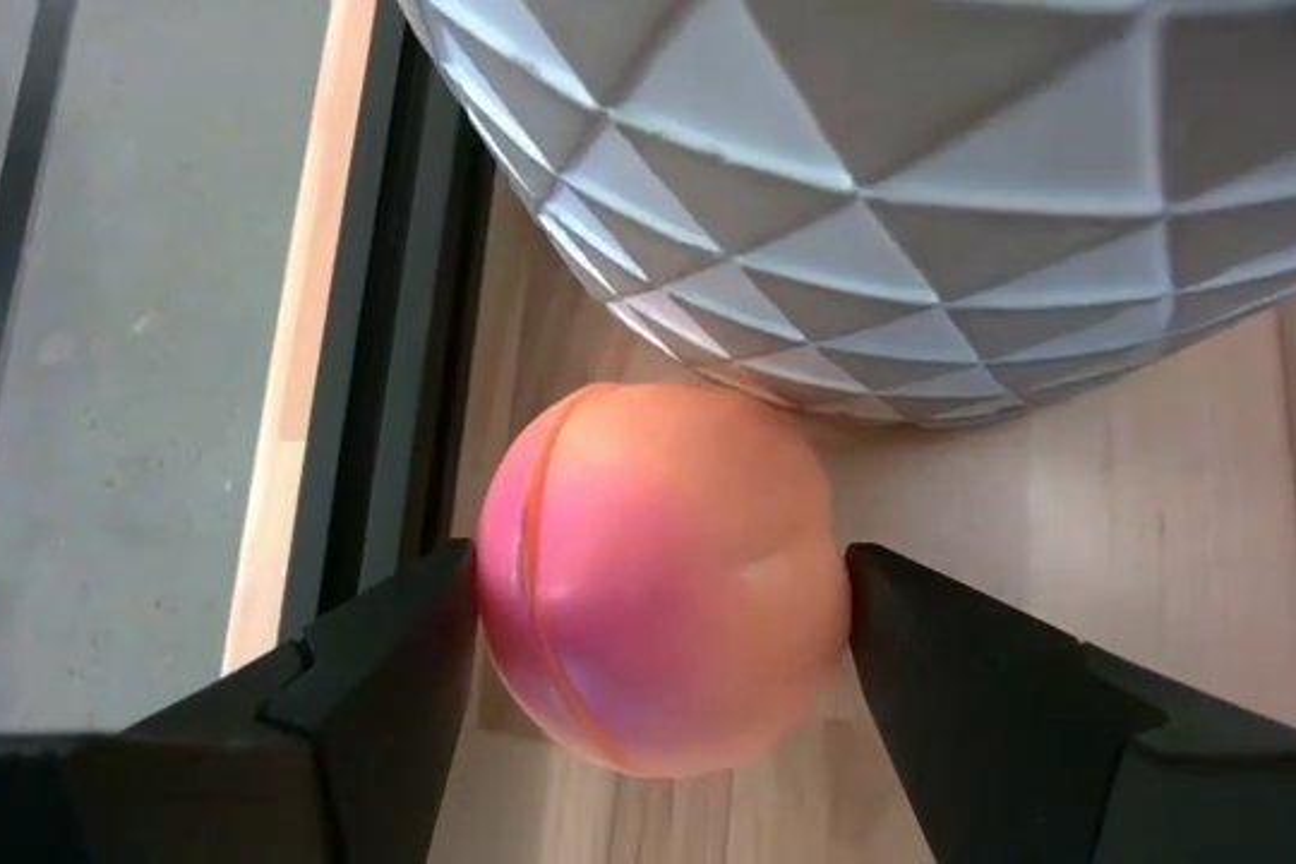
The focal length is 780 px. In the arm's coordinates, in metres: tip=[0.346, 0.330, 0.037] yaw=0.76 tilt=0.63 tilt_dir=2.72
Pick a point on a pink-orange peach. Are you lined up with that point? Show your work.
Pink-orange peach: at (656, 574)
Going straight down, the gripper lands at: (664, 574)
Gap right in the picture ≈ 0.001 m
Gap up in the picture ≈ -0.001 m
Picture right, in the arm's axes = (cos(yaw), sin(yaw)) = (cos(0.76), sin(0.76)) = (0.725, 0.689)
Picture up, in the arm's axes = (-sin(yaw), cos(yaw)) = (-0.689, 0.725)
Move = gap right · picture right + gap up · picture up = 0.001 · (0.725, 0.689) + (-0.001) · (-0.689, 0.725) = (0.001, 0.000) m
Target = tip + move = (0.346, 0.330) + (0.001, 0.000) = (0.347, 0.330) m
Distance to move = √(0.001² + 0.000²) = 0.001 m
Lined up (within 0.02 m)? 0.001 < 0.02, so yes
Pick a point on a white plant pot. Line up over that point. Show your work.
White plant pot: at (896, 193)
Going straight down, the gripper lands at: (664, 574)
Gap right in the picture ≈ 0.027 m
Gap up in the picture ≈ 0.023 m
Picture right, in the arm's axes = (cos(yaw), sin(yaw)) = (cos(0.76), sin(0.76)) = (0.725, 0.689)
Picture up, in the arm's axes = (-sin(yaw), cos(yaw)) = (-0.689, 0.725)
Move = gap right · picture right + gap up · picture up = 0.027 · (0.725, 0.689) + 0.023 · (-0.689, 0.725) = (0.004, 0.035) m
Target = tip + move = (0.346, 0.330) + (0.004, 0.035) = (0.350, 0.365) m
Distance to move = √(0.004² + 0.035²) = 0.035 m
Lined up before the move (within 0.02 m)? 0.035 ≥ 0.02, so no
